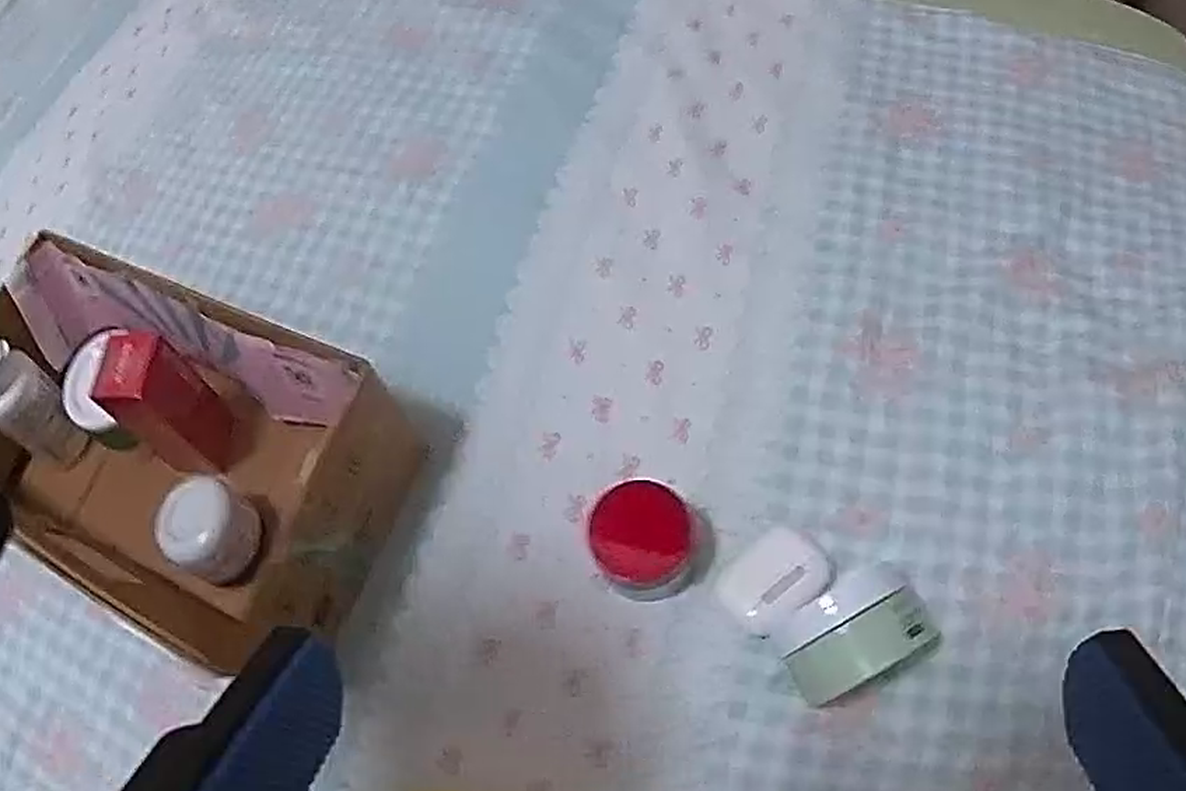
Operator: open gripper how much for the red-lidded jar? (Unit: mm) Return JSON.
Robot: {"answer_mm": 51}
Operator: Please determine how far apart the red box seen at [146, 381] and the light blue checked bedspread seen at [916, 287] are. (Unit: mm) Return JSON.
Robot: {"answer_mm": 438}
Operator: So how far away from us is the light blue checked bedspread in this picture? (Unit: mm) Return JSON.
Robot: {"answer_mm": 502}
Operator: Estimate how far from the lens the red box is. (Unit: mm) Return JSON.
Robot: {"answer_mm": 389}
